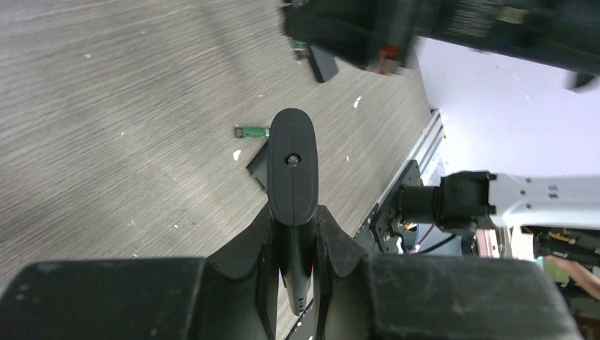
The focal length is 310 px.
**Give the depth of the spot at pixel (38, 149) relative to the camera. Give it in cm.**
17.7 centimetres

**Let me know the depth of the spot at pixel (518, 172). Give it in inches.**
26.9 inches

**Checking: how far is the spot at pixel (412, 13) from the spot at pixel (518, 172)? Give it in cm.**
67.6 centimetres

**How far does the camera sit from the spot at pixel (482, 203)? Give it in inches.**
16.0 inches

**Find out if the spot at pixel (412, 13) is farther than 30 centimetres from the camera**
No

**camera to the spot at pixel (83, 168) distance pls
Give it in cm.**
19.3 centimetres

